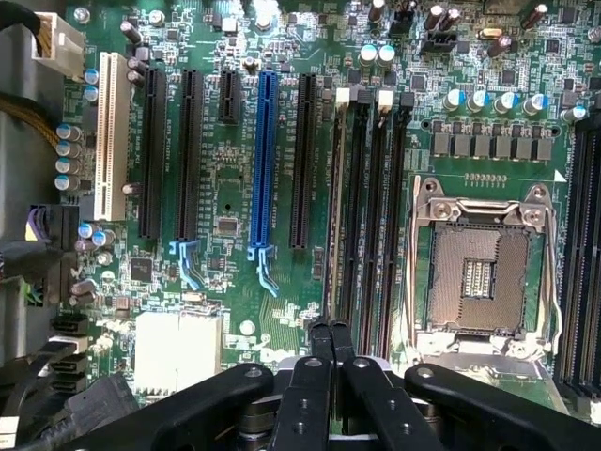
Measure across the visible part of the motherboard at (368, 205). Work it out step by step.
Real size ≈ 28.7 cm
Opposite edges: (64, 205), (594, 205)
Size in the image = 594 - 64 = 530 px
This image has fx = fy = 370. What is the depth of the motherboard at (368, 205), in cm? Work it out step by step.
Depth = focal length × real size / size in the image = 370 × 28.7 / 530 = 20.0 cm
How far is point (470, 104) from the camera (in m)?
0.190
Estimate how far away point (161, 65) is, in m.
0.201
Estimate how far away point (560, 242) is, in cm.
19.3
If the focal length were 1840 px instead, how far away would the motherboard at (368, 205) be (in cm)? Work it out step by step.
Depth = focal length × real size / size in the image = 1840 × 28.7 / 530 = 99.6 cm
